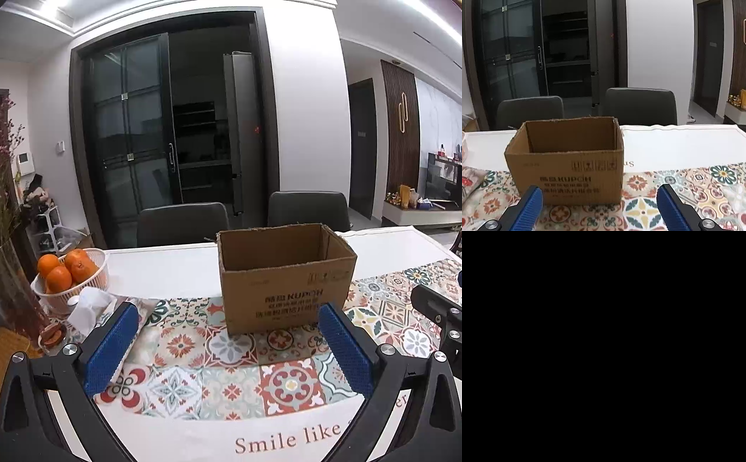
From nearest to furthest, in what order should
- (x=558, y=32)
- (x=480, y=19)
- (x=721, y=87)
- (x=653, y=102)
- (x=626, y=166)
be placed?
(x=626, y=166)
(x=653, y=102)
(x=480, y=19)
(x=721, y=87)
(x=558, y=32)

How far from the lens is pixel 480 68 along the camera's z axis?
149.8 cm

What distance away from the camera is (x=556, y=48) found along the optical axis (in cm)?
326.9

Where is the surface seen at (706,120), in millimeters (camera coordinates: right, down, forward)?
(1658, 31, 2607)

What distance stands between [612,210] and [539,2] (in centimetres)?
165.0

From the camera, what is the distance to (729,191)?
0.365 meters

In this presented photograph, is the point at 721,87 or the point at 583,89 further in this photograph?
the point at 583,89

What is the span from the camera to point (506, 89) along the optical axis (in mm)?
1618

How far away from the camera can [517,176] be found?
1.055 ft

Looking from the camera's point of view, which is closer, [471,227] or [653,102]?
[471,227]

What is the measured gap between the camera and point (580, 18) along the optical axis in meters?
3.050

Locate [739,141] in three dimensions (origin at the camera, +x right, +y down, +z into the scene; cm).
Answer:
(56.2, 8.6, 59.4)

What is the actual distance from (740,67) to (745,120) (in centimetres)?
81.4

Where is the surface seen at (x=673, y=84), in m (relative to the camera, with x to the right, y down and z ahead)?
(0.602, -0.285, 1.501)

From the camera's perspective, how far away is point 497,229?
6.2cm

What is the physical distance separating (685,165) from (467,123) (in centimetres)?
189.2

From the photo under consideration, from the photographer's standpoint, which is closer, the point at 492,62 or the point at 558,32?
the point at 492,62

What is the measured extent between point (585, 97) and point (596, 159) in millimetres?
3193

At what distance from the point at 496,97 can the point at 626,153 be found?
1.636m

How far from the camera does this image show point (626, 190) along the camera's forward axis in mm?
405

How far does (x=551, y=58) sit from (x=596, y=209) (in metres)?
3.395

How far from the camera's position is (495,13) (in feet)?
4.323

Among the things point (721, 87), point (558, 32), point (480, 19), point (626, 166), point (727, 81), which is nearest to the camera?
point (626, 166)
